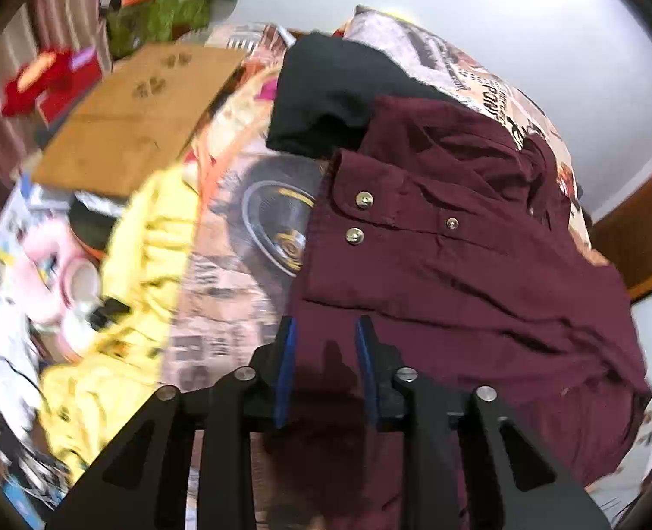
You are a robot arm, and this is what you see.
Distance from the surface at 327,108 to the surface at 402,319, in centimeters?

Just about 18.5 cm.

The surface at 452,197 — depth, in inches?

Roughly 7.9 in.

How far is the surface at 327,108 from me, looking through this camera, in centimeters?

Somewhere near 20.2 cm.

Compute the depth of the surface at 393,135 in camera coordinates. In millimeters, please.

Looks like 208 mm.

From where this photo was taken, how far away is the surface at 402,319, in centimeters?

The depth is 18.7 cm.

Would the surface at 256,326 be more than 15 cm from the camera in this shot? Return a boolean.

true

